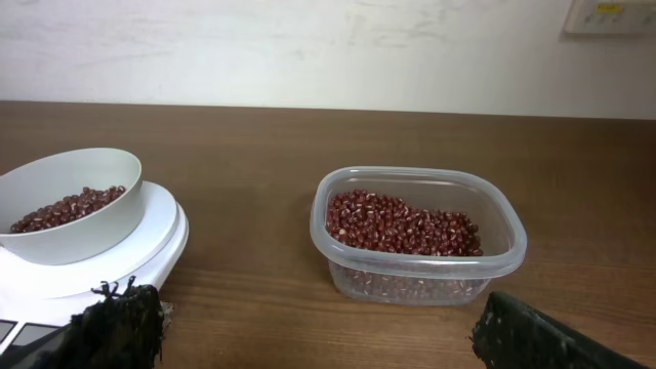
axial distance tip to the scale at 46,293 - 12.0 centimetres
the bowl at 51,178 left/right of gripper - left
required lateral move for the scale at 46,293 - left
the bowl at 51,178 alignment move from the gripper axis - 25.7 centimetres left / 5.2 centimetres down
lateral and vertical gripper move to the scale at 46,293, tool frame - 21.3 centimetres left / 10.9 centimetres down
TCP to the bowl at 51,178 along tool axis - 20.8 centimetres
